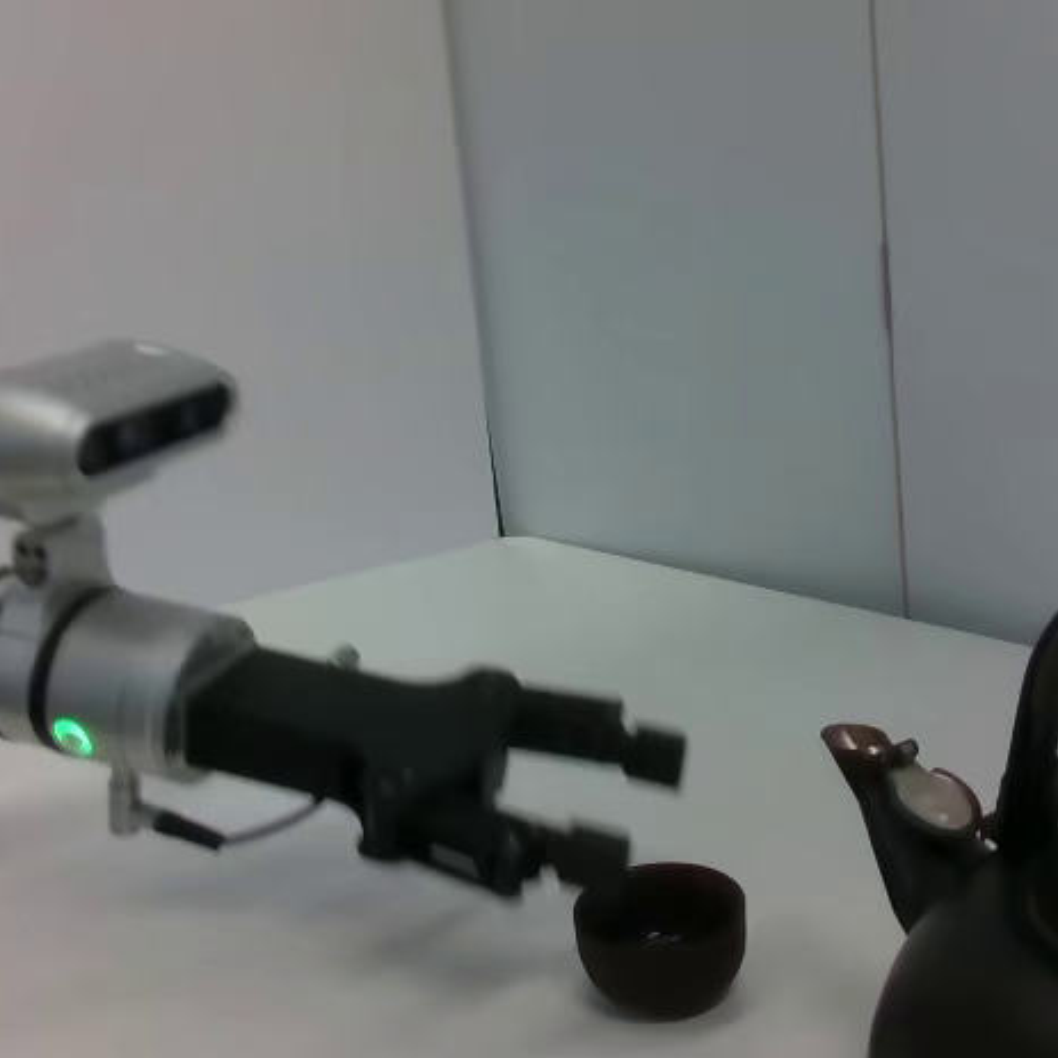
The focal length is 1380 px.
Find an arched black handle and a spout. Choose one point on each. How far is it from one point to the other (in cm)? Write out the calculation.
Arched black handle: pixel (1031, 798), depth ≈ 28.3 cm
Spout: pixel (924, 816), depth ≈ 31.3 cm
Difference in the image plane ≈ 1.7 cm
Depth difference = 31.3 − 28.3 = 3.0 cm
Distance = √(difference in the image plane² + depth difference²) = √(1.7² + 3.0²) = 3.4 cm
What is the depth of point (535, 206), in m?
0.950
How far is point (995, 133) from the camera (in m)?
0.654
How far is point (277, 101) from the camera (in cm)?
91.3
